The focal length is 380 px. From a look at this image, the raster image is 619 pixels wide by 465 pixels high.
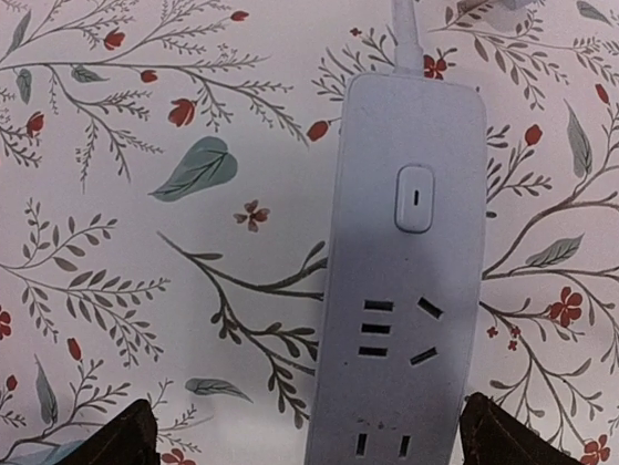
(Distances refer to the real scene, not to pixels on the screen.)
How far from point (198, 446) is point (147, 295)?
0.061 meters

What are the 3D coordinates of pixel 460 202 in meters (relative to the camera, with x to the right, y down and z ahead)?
(0.042, -0.008, 0.099)

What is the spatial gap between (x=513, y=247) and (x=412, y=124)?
0.204 ft

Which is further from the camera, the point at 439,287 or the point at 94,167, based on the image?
the point at 94,167

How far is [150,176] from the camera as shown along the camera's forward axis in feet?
0.434

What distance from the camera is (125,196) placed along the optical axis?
132 mm

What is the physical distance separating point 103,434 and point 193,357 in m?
0.058

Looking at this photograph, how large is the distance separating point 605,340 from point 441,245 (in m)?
0.099

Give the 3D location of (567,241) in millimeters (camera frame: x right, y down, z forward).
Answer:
(100, 4, 124)

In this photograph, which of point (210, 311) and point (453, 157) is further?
point (210, 311)

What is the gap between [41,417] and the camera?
127 millimetres

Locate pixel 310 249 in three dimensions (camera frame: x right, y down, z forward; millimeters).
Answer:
(0, 6, 128)

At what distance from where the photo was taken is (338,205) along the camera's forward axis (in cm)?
10.1

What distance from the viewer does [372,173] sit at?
101mm

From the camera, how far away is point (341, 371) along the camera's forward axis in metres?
0.097

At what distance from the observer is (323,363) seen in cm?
9.8

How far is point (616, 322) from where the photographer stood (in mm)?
120

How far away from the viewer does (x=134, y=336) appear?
128 mm

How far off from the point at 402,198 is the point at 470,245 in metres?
0.023

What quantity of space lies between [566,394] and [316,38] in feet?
0.572
